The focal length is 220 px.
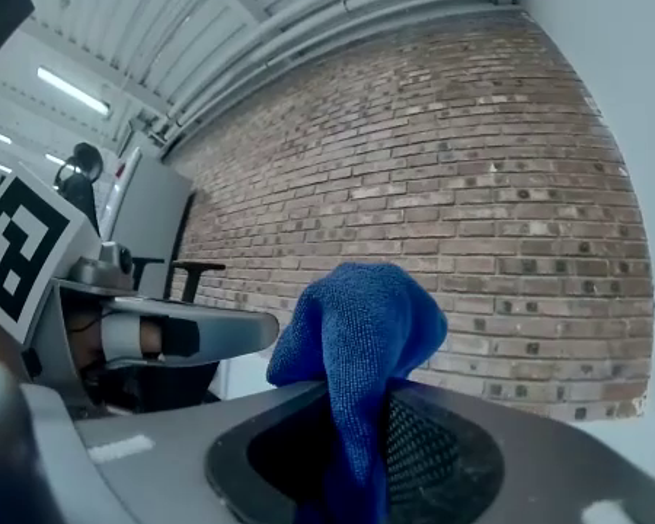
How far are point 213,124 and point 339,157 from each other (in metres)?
1.945

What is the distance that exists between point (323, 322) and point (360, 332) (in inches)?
0.70

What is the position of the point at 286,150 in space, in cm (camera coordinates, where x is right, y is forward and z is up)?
(-23.7, 115.4, 60.7)

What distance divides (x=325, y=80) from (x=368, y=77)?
0.333 metres

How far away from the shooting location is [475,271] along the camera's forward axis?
541 mm

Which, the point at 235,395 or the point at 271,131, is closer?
the point at 235,395

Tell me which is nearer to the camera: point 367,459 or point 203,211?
point 367,459

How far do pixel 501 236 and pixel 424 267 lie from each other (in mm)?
250

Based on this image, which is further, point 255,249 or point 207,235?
point 207,235

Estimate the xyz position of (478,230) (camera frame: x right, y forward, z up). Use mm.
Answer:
(442, 560, 98)

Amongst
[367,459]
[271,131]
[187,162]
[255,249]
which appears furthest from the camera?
[187,162]

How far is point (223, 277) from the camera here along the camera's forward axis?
3.866 ft

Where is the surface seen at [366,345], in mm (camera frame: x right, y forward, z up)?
(16, 88, -35)

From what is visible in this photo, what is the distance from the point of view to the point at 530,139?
50.6 centimetres

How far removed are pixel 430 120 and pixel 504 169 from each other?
0.362 metres

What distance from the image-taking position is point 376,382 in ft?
0.279

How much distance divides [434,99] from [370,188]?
49.2 centimetres

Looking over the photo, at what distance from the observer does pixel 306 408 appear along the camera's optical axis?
0.076 m

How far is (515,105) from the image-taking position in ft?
1.799

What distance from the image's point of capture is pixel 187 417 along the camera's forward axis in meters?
0.059

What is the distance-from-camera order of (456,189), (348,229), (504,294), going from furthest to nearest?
(348,229) > (456,189) > (504,294)

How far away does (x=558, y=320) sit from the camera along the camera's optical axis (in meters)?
0.381

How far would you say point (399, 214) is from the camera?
2.340 ft
